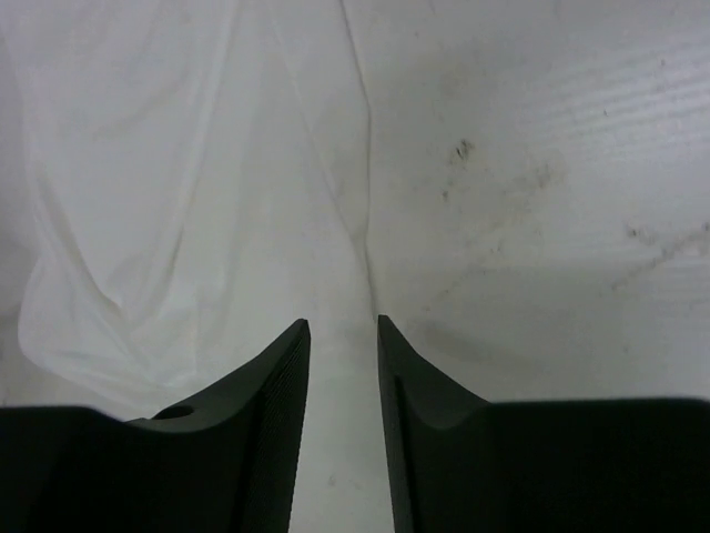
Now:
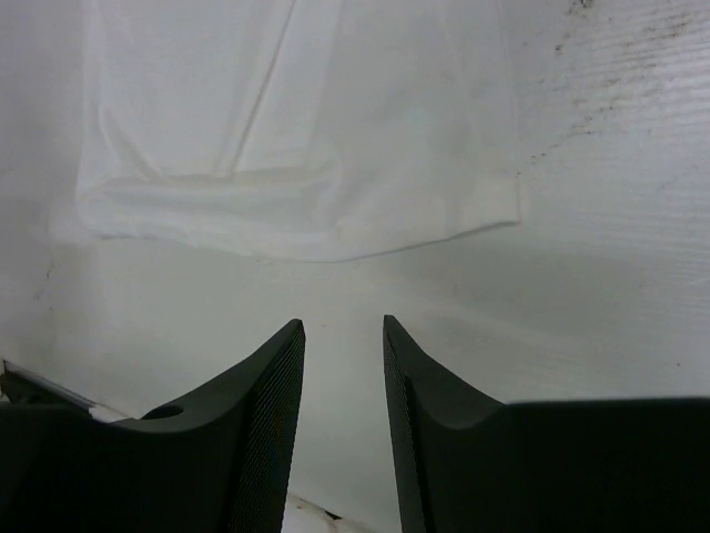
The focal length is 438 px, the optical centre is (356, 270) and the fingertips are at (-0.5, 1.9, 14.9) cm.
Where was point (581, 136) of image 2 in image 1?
[479, 274]
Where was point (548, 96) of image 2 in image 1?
[443, 237]
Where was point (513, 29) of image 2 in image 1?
[403, 176]
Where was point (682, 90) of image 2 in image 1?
[558, 232]
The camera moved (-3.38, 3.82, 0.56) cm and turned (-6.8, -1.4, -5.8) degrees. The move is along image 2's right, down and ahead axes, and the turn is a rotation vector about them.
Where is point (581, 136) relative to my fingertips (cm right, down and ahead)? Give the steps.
Match in image 1: (479, 274)
Lens distortion: small
Corrected for the turn = (479, 274) rotated by (6.8, 1.4, 5.8) degrees = (493, 235)
Shift in y = 235 - 136 = 99 px
Pixels from centre = 235 - 270 = -35 px
Depth = (focal length * move down - pixels from centre * move ahead) / shift = (438 * 3.82 - (-35) * 0.56) / 99 = (1673.16 - (-19.6)) / 99 = 1692.76 / 99 = 17.1 cm
Right of the camera = (x - centre x) * depth / focal length = (581 - 356) * 17.1 / 438 = 8.8 cm
Down from the camera = (y - centre y) * depth / focal length = (136 - 270) * 17.1 / 438 = -5.2 cm
Offset = (right, down, depth) - fingertips = (8.8, -5.2, 17.1) - (-0.5, 1.9, 14.9) = (9.3, -7.1, 2.2) cm
Between the fingers? no
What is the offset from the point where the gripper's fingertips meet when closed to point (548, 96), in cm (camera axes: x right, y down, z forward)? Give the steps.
Match in image 1: (443, 237)
Lens distortion: small
Corrected for the turn = (443, 237) rotated by (6.8, 1.4, 5.8) degrees = (461, 194)
Shift in y = 194 - 96 = 98 px
Pixels from centre = 194 - 270 = -76 px
Depth = (focal length * move down - pixels from centre * move ahead) / shift = (438 * 3.82 - (-76) * 0.56) / 98 = (1673.16 - (-42.56)) / 98 = 1715.72 / 98 = 17.5 cm
Right of the camera = (x - centre x) * depth / focal length = (548 - 356) * 17.5 / 438 = 7.7 cm
Down from the camera = (y - centre y) * depth / focal length = (96 - 270) * 17.5 / 438 = -7.0 cm
Offset = (right, down, depth) - fingertips = (7.7, -7.0, 17.5) - (-0.5, 1.9, 14.9) = (8.2, -8.9, 2.6) cm
Between the fingers? no
